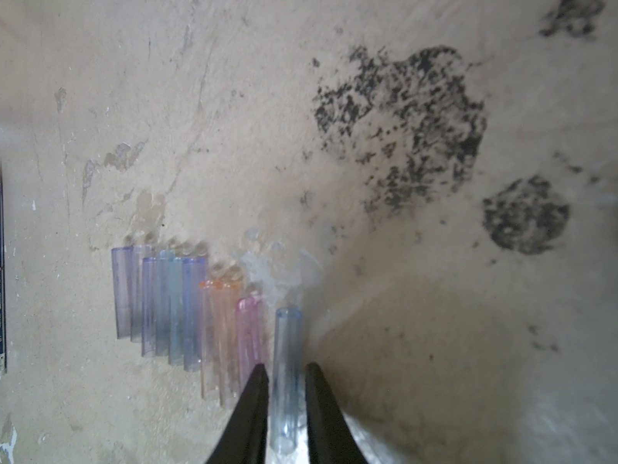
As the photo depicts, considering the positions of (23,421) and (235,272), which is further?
(23,421)

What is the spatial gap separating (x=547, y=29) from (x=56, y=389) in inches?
12.38

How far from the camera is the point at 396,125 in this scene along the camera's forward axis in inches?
3.48

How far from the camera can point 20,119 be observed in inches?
8.05

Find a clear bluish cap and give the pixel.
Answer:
(288, 353)

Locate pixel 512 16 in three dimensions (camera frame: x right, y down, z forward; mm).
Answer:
(56, -56, 77)

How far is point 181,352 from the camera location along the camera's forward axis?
12.4cm

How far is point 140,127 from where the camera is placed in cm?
13.9

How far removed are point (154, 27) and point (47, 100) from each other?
0.423 ft

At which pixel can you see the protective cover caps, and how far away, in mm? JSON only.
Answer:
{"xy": [177, 305], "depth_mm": 122}

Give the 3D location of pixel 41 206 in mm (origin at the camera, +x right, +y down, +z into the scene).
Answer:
(-214, -19, 188)

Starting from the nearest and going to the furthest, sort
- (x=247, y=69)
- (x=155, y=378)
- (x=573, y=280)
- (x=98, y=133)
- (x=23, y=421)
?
(x=573, y=280) → (x=247, y=69) → (x=155, y=378) → (x=98, y=133) → (x=23, y=421)

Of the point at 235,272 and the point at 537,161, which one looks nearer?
the point at 537,161

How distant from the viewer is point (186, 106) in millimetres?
126

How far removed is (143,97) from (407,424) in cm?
18.7

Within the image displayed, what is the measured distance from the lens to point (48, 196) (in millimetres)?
183

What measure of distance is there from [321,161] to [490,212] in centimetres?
5.4

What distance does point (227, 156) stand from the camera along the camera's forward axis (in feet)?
0.38

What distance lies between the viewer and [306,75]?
0.330 ft
